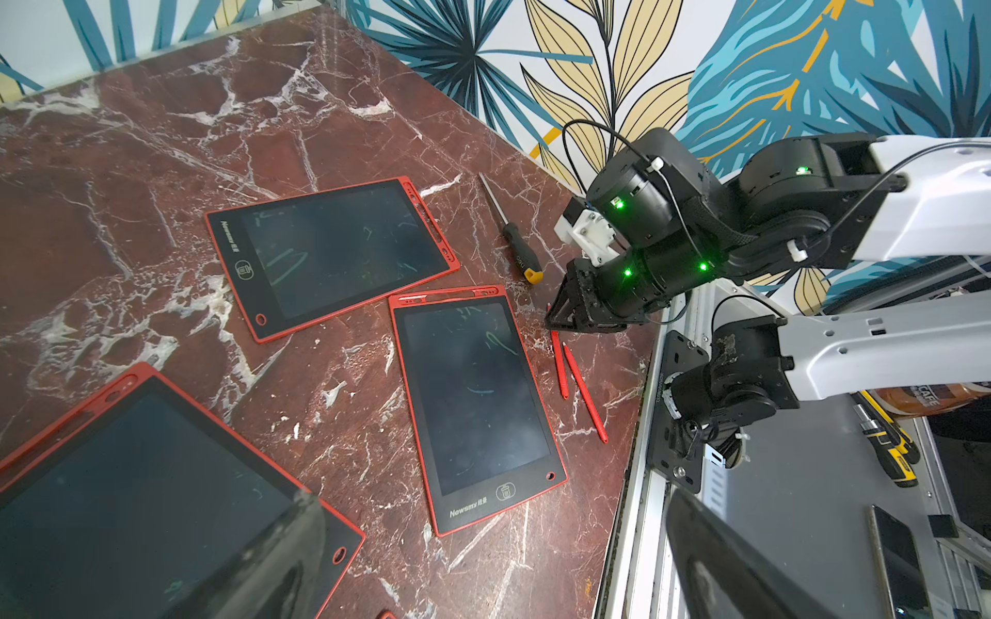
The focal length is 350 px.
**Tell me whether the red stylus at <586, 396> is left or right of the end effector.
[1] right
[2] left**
1

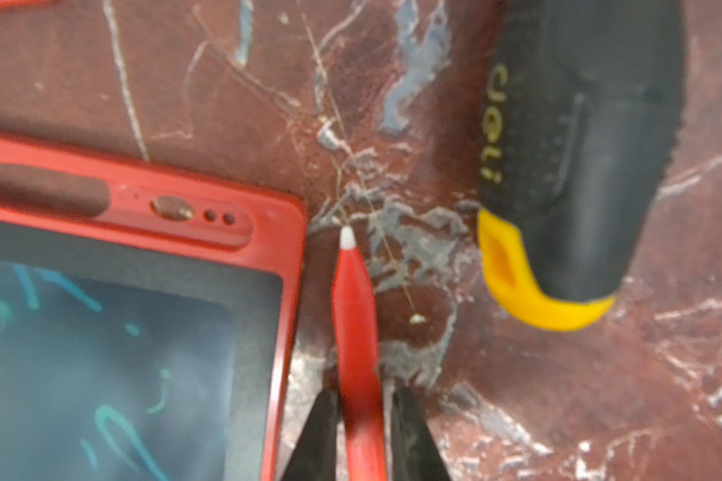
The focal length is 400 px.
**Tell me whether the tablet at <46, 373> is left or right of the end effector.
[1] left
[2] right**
1

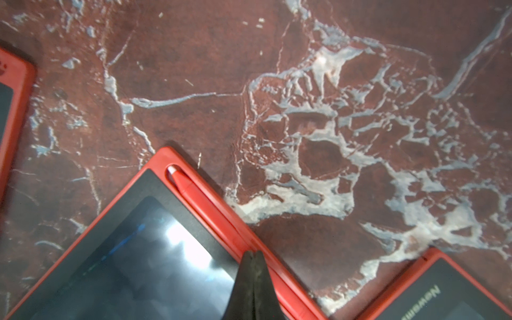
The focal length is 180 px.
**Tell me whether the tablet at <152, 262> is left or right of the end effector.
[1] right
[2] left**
2

